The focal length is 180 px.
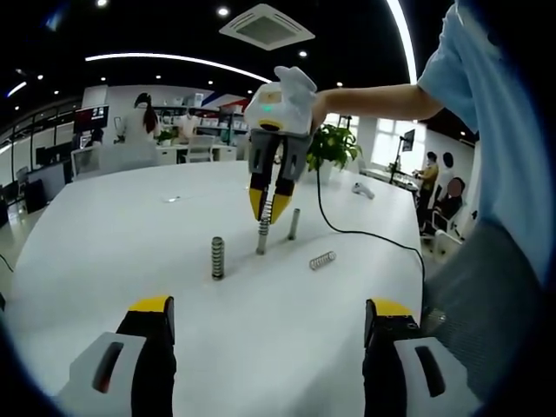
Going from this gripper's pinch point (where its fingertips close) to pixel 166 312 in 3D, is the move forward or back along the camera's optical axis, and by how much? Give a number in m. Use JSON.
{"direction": "back", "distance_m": 0.043}

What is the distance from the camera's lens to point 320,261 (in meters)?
0.273

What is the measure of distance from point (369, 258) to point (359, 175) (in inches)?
63.45

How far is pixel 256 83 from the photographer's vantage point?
4816mm

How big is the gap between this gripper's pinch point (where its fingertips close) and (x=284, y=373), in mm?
80

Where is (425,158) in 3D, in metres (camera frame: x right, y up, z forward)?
(4.257, 1.601, 3.626)

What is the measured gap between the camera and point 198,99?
4.555 m

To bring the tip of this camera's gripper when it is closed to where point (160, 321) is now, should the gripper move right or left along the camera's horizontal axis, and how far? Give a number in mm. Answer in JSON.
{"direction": "left", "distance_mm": 56}

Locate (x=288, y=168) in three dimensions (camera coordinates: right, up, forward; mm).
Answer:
(21, 63, 236)

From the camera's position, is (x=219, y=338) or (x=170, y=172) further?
(x=170, y=172)

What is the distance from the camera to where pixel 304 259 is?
0.944 ft

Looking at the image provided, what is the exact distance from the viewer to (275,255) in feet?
0.941

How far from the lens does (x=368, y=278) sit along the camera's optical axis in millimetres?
252

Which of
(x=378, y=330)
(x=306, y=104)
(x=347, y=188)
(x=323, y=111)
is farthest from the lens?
(x=347, y=188)

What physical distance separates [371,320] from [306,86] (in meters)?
0.206

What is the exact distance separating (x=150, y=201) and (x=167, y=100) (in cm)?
580.5

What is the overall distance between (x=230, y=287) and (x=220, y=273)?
22 mm

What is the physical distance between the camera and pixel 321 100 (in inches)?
9.04

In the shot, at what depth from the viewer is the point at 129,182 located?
550 millimetres

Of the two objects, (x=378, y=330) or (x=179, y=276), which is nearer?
(x=378, y=330)

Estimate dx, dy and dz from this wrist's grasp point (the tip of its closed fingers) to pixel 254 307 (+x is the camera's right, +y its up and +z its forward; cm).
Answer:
(-2.4, -4.5, 7.2)

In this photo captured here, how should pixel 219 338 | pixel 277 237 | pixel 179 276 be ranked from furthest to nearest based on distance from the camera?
pixel 277 237 → pixel 179 276 → pixel 219 338

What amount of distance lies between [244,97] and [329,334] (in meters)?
6.895

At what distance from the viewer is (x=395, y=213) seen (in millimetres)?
624

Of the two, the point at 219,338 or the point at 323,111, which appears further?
the point at 323,111

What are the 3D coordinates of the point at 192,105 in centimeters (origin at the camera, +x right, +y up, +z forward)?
(-251.4, 344.1, 458.0)

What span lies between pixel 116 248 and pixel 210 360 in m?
0.242
